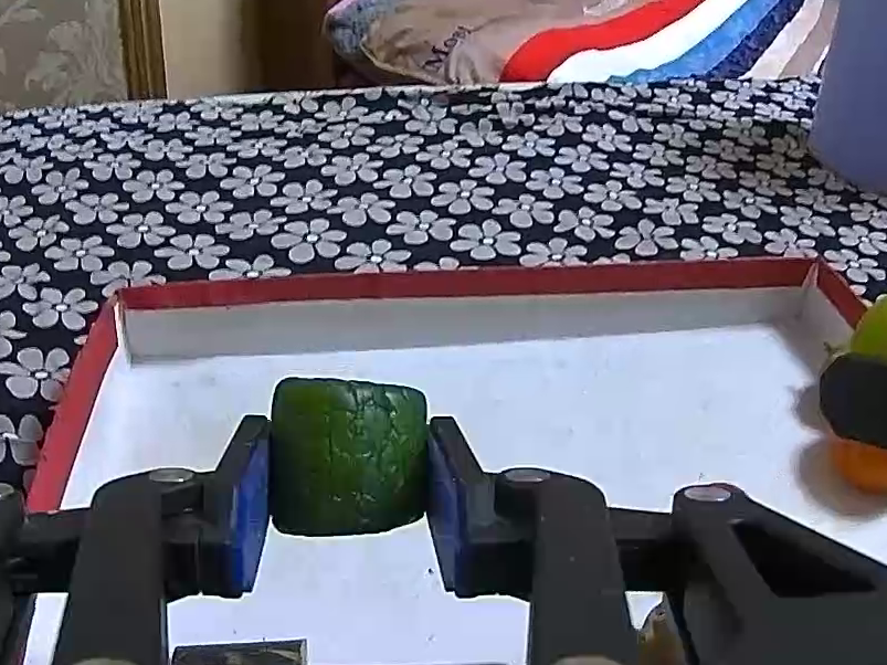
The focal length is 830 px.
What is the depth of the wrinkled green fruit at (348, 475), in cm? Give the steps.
Real size ~ 2.8 cm
Endpoints: (348, 380), (348, 534)
Apparent size = 534 - 380 = 154 px
Distance from the camera = focal length * real size / apparent size = 830 * 2.8 / 154 = 15.1 cm
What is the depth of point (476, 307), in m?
0.338
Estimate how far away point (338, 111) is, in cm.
61.8
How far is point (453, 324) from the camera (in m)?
0.340
